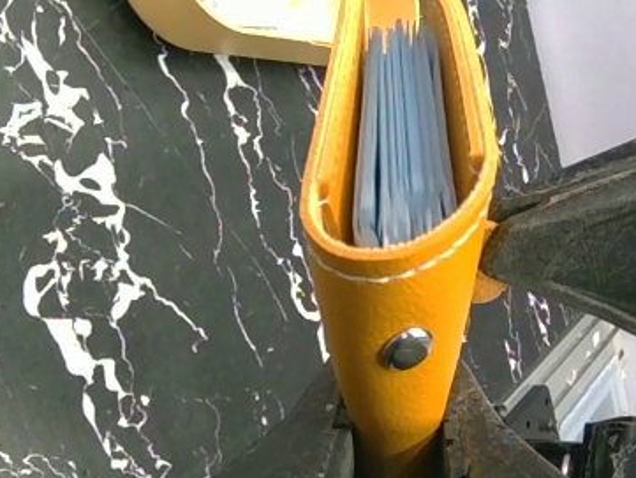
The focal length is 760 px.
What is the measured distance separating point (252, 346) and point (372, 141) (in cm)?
29.6

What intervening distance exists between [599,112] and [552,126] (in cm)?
5.1

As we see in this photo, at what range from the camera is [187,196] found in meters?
0.371

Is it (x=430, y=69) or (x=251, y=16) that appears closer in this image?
(x=430, y=69)

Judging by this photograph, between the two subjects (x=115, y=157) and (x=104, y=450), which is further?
(x=115, y=157)

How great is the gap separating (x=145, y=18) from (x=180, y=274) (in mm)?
114

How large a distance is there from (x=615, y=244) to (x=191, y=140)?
0.871ft

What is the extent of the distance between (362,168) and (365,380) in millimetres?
27

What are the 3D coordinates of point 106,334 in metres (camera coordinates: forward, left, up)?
(0.330, 0.087, -0.040)

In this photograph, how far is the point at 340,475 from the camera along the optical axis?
86 mm

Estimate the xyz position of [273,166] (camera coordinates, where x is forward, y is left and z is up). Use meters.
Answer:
(0.416, 0.022, 0.038)

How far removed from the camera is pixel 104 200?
1.104 feet

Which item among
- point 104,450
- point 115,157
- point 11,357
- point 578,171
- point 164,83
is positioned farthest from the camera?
point 164,83

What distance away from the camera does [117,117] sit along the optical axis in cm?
34.7

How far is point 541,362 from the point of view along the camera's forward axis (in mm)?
641

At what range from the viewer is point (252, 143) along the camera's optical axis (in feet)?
1.332

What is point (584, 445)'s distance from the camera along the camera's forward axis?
1.670 feet

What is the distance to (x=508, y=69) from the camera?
2.121 feet

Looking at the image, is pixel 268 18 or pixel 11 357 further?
pixel 268 18

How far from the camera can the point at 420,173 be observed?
99mm

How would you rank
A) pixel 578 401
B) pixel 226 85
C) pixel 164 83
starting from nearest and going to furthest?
pixel 164 83, pixel 226 85, pixel 578 401

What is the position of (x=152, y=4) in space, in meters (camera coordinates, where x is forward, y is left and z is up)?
(0.343, 0.070, 0.100)

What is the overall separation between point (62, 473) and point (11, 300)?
7.0 centimetres
